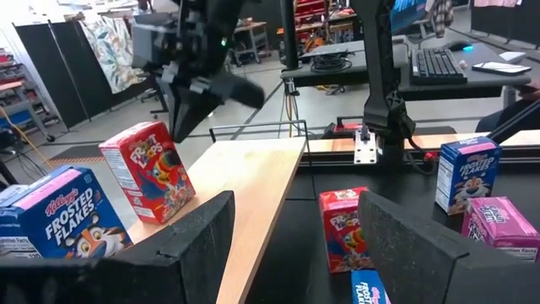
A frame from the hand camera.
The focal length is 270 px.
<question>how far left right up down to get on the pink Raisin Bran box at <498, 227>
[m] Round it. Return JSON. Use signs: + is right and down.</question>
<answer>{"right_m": 0.23, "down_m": 0.11}</answer>
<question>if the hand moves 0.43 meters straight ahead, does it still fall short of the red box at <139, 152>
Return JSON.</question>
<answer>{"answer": false}</answer>
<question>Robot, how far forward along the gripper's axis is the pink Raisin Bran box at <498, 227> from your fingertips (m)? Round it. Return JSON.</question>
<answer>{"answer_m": 0.15}</answer>
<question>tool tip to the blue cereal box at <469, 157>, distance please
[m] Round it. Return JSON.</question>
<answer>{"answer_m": 0.43}</answer>
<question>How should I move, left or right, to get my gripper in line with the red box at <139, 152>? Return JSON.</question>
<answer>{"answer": "left"}</answer>
